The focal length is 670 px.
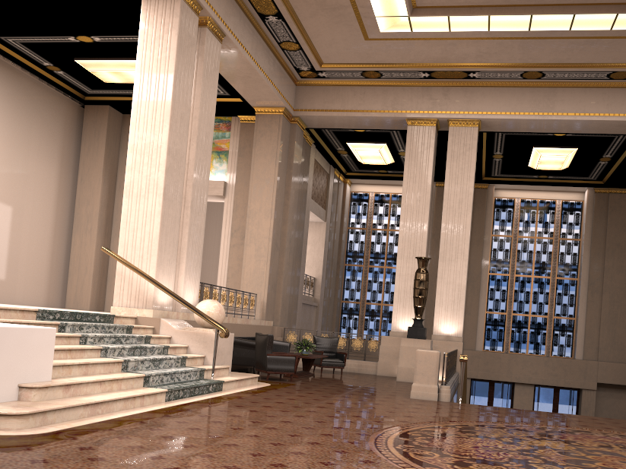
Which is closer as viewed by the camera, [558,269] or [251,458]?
[251,458]

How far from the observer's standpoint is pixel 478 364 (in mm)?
21600

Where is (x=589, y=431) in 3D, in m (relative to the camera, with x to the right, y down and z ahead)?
(3.53, 2.50, 8.21)

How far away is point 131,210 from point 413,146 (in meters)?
8.02

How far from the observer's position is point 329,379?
13.3 metres

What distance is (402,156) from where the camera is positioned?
68.6 feet

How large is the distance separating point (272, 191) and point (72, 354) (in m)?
9.60

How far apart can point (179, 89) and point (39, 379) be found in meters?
6.38

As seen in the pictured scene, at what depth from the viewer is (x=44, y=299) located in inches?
674

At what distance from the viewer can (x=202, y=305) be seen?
423 inches

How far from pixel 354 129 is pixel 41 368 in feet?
42.7

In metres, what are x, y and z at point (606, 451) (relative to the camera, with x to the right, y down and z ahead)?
(3.06, 2.24, 6.67)

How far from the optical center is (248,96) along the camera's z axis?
16.4 m

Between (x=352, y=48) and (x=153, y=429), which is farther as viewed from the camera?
(x=352, y=48)

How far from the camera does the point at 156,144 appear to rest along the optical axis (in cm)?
1116

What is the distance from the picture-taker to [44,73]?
1660 cm

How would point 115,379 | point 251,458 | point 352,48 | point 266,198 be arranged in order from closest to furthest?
point 251,458 → point 115,379 → point 352,48 → point 266,198

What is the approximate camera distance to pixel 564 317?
22109mm

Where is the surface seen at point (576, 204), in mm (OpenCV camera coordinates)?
(8930, -1034, 22624)

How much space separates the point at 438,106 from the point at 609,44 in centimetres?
406

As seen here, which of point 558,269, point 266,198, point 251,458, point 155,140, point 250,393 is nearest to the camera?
point 251,458

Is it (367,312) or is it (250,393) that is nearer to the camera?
(250,393)

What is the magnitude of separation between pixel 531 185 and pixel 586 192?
1.83 metres
